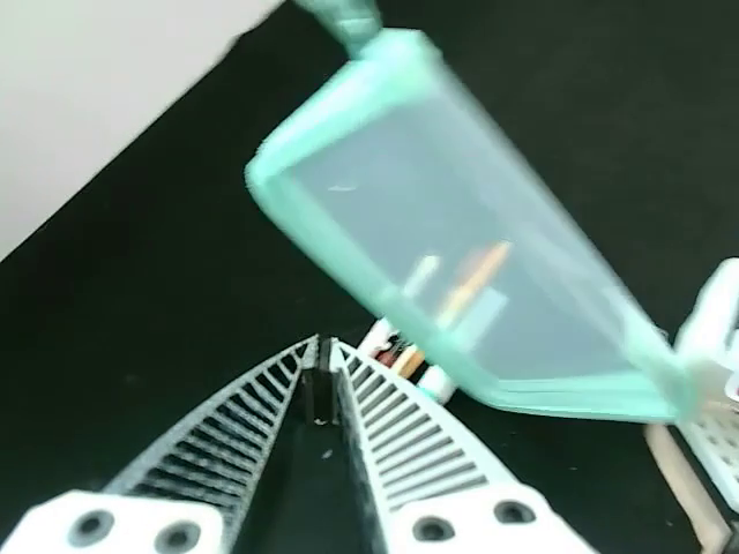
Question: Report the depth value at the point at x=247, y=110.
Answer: 0.441 meters

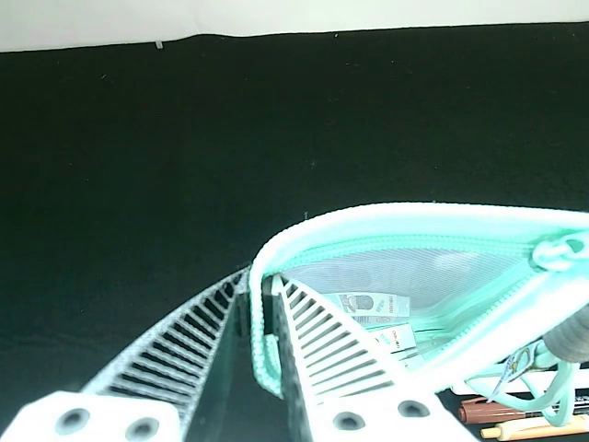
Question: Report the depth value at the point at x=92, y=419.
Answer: 0.072 meters

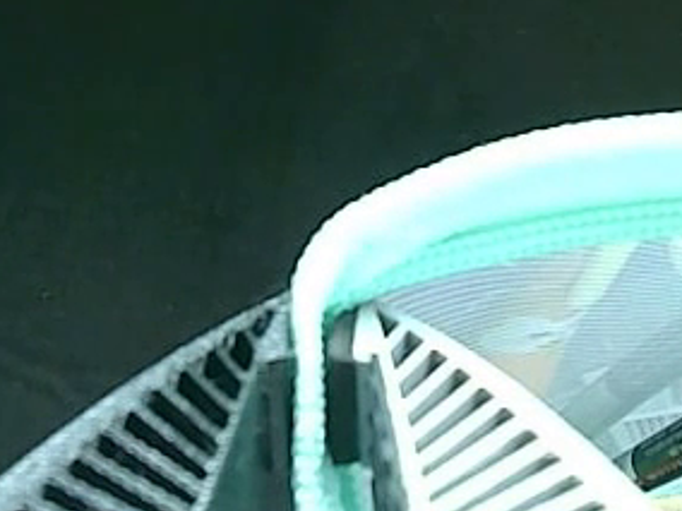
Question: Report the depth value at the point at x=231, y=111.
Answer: 0.305 meters

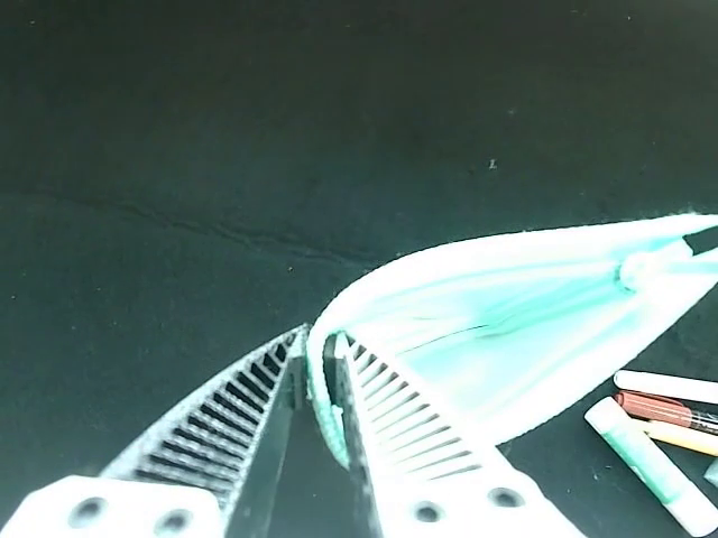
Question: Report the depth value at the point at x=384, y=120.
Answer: 0.376 meters

